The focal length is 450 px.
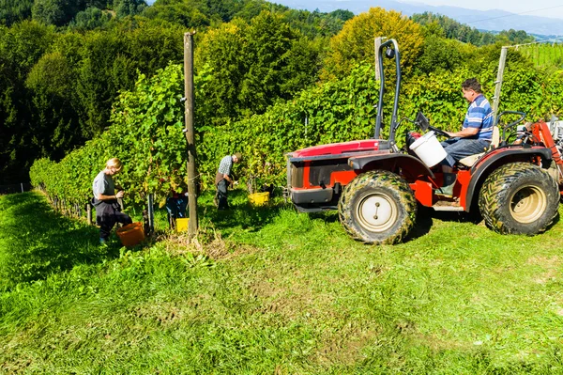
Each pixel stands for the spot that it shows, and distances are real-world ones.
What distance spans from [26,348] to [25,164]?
120 feet

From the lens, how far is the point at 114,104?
24.3 ft

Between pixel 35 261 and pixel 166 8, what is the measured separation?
266 ft

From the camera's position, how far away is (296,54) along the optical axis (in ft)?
114

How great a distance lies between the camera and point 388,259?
4.90 m

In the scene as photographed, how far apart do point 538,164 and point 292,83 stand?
94.9 feet

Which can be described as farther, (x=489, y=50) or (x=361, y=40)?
(x=489, y=50)

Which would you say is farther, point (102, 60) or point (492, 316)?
point (102, 60)

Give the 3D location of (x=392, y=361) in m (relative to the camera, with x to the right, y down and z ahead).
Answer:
(0.80, 1.25, 3.23)

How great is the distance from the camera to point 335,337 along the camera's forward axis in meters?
3.57

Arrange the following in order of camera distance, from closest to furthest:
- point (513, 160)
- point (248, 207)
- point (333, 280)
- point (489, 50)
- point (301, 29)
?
point (333, 280)
point (513, 160)
point (248, 207)
point (489, 50)
point (301, 29)

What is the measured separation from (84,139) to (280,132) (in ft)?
109

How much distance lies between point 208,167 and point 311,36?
60.3 m

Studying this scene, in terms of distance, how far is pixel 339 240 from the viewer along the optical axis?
563cm

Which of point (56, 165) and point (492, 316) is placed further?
point (56, 165)

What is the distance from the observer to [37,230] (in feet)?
35.1

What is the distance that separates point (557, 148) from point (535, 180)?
5.13 feet

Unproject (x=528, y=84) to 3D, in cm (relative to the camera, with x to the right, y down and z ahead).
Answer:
(556, -232, 1009)

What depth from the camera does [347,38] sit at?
35.0 meters

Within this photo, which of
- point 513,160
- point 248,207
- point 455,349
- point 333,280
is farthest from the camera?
point 248,207

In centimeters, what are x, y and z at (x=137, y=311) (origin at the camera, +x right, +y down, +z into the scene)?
(-133, 114, 414)

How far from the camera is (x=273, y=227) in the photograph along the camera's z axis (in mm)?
6469

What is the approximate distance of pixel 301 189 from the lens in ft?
18.7
